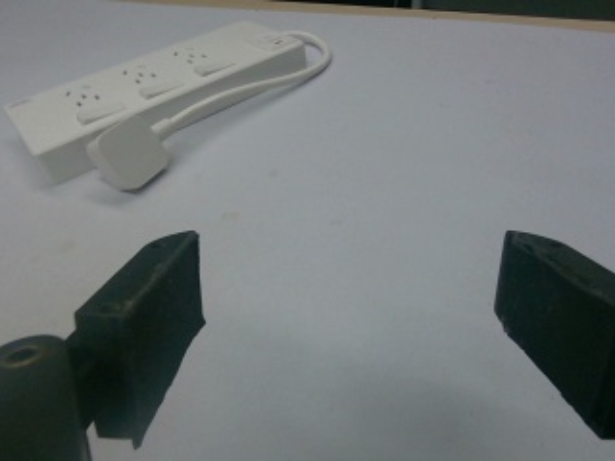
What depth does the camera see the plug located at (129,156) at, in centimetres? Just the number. 24.5
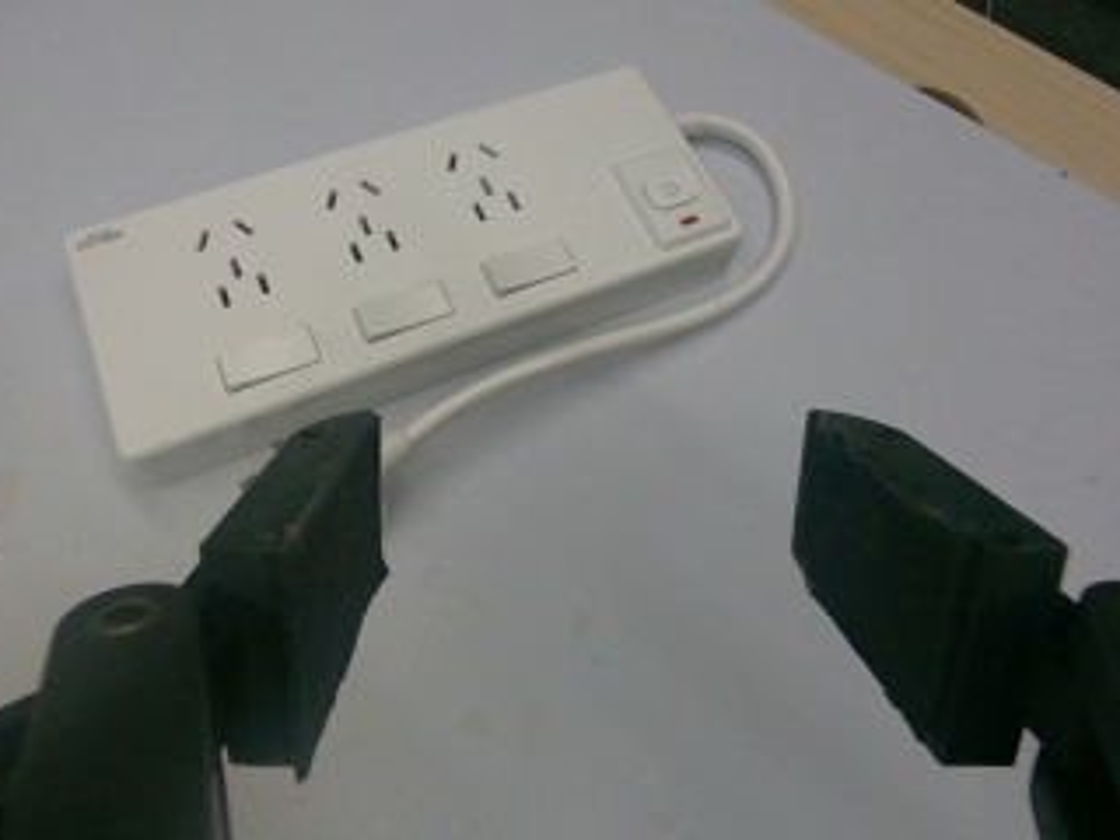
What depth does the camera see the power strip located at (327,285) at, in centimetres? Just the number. 24.6
